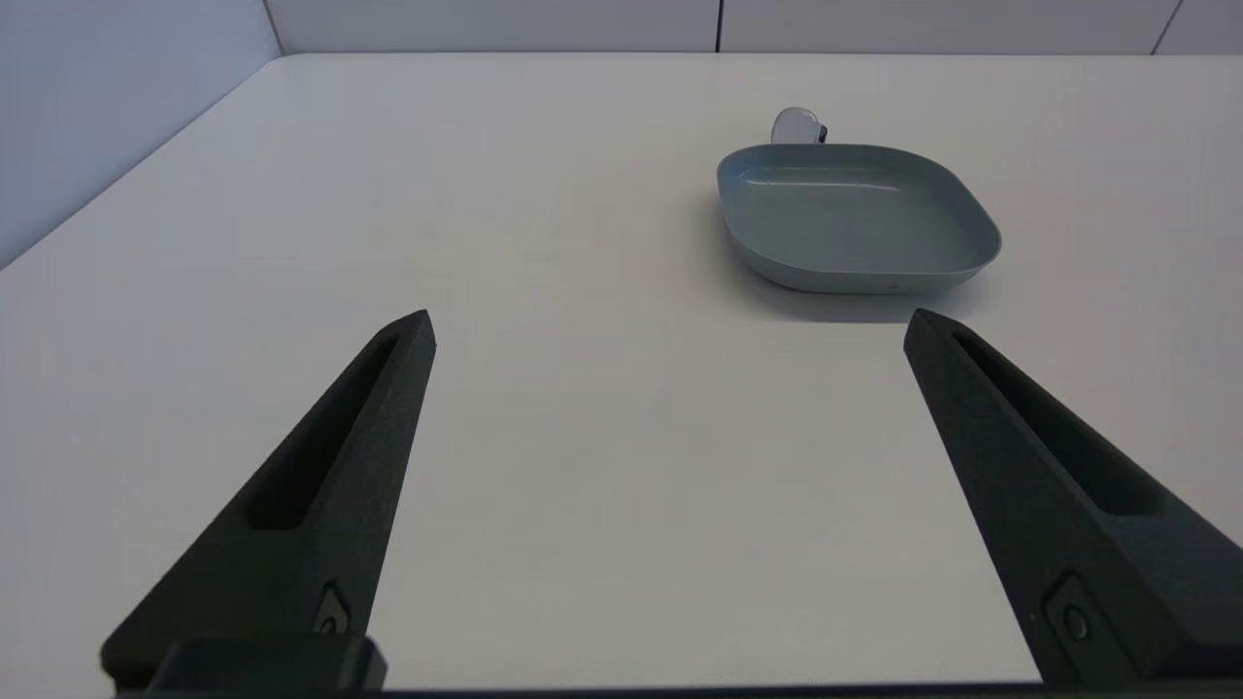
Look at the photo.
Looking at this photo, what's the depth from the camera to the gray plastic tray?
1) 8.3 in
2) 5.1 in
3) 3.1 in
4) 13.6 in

4

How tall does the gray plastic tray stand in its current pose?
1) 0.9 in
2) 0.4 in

1

